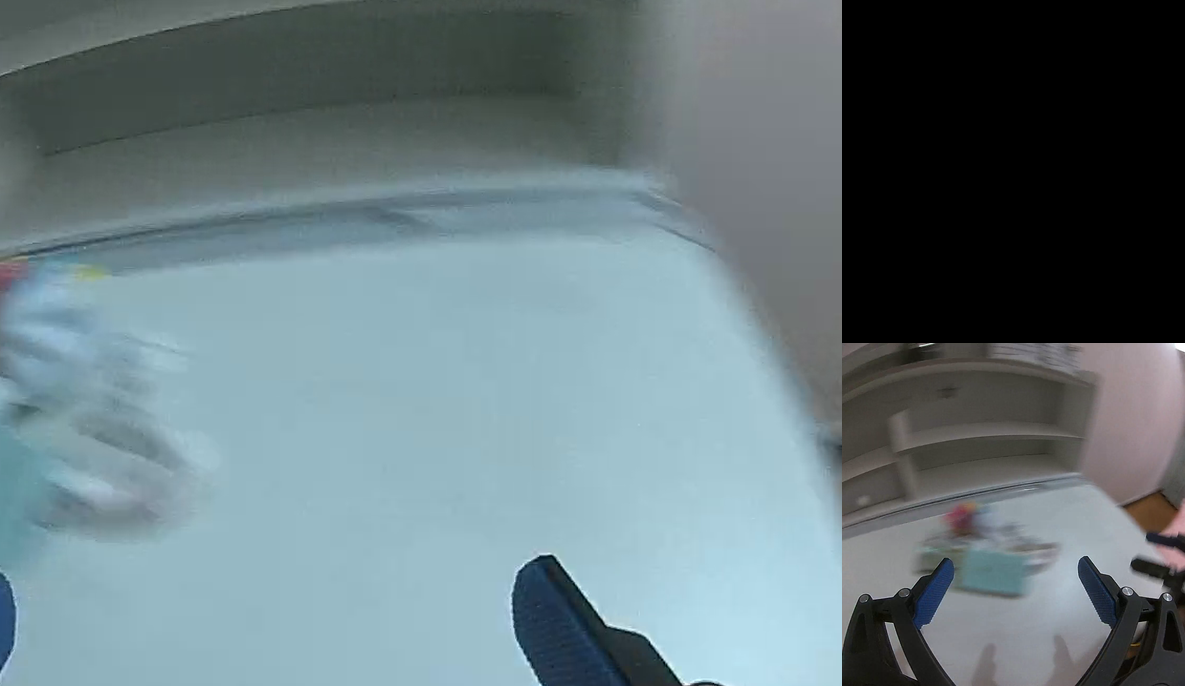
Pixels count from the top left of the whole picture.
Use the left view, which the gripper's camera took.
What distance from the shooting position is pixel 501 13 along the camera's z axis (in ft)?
1.543

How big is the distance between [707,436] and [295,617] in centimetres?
17.7

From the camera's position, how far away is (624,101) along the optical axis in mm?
379

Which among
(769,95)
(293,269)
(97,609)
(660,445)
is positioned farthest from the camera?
(769,95)

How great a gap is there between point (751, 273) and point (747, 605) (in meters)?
0.625

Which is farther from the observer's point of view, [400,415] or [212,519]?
[400,415]

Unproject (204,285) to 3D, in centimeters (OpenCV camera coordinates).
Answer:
(-11.4, -3.2, 32.9)

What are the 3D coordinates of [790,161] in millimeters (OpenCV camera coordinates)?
(425, -204, 617)

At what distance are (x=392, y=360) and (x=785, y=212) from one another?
0.611 metres

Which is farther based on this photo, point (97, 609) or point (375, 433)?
point (375, 433)

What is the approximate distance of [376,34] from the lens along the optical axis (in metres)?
0.473

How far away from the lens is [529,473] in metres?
0.237

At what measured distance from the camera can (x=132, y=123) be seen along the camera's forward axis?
0.492 meters

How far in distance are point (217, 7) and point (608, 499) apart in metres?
0.331

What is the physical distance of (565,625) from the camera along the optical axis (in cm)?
9.3

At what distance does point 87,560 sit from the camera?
0.208m

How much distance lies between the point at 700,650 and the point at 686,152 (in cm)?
55.6

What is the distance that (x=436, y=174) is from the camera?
401mm

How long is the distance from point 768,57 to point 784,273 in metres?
0.275

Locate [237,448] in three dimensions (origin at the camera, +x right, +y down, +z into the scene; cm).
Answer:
(-7.3, 4.2, 24.9)

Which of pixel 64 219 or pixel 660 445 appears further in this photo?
pixel 64 219

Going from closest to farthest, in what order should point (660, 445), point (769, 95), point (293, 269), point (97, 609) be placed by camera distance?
point (97, 609) → point (660, 445) → point (293, 269) → point (769, 95)

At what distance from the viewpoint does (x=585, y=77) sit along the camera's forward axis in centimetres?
43.5
